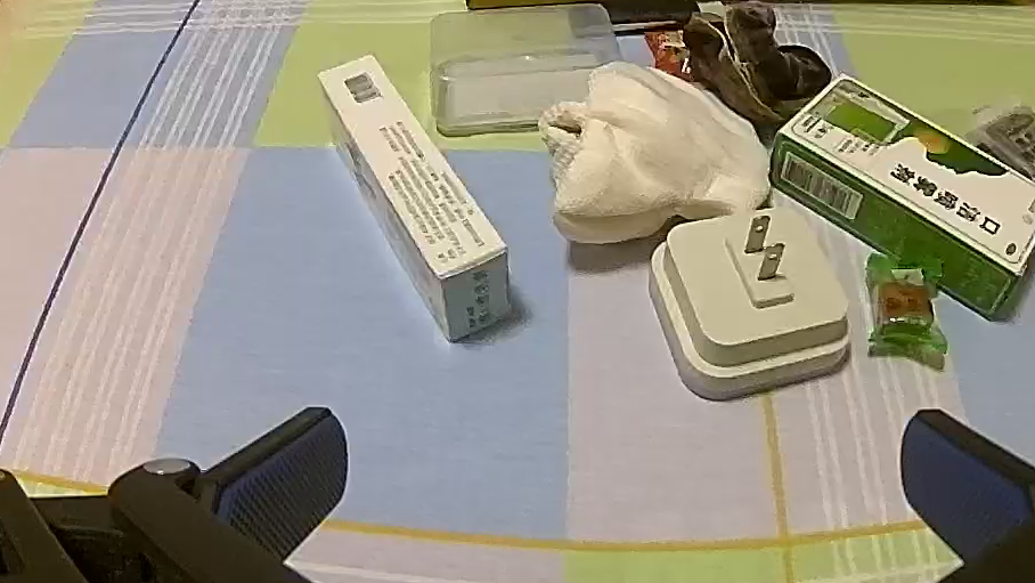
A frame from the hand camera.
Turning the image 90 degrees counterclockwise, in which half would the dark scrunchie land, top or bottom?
Top.
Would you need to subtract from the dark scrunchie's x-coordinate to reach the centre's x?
Yes.
